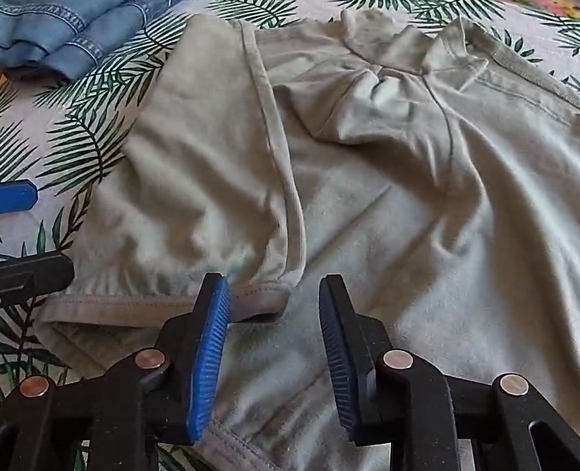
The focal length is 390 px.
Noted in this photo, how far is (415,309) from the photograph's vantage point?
119 millimetres

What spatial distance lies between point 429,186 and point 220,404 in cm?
10.8

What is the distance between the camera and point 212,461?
9.2cm

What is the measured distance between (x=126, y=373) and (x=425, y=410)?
5.8 cm

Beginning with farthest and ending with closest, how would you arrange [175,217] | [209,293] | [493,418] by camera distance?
1. [175,217]
2. [209,293]
3. [493,418]

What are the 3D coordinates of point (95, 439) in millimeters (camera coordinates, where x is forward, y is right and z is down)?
(56, -32, 35)

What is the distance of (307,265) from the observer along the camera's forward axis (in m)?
0.133

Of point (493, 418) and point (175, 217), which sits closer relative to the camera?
point (493, 418)

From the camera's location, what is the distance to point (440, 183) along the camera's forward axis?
15.0 cm

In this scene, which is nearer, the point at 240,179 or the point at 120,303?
the point at 120,303

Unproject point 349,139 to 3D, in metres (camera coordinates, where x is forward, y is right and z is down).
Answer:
(0.163, 0.025, -0.039)

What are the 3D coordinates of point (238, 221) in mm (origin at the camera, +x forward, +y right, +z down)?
(141, -18, -5)

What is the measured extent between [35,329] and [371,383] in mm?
113

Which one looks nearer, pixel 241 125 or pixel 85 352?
pixel 85 352

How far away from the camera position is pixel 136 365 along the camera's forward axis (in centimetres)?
7.8

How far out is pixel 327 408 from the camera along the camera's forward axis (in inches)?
3.82

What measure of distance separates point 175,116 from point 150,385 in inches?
5.15

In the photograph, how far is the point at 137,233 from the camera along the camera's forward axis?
13.7cm

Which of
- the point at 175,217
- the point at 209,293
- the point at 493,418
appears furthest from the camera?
the point at 175,217

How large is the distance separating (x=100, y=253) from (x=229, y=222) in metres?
0.048

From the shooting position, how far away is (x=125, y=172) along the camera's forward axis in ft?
0.508

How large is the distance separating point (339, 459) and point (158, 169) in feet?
0.400

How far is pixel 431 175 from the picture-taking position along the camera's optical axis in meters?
0.152
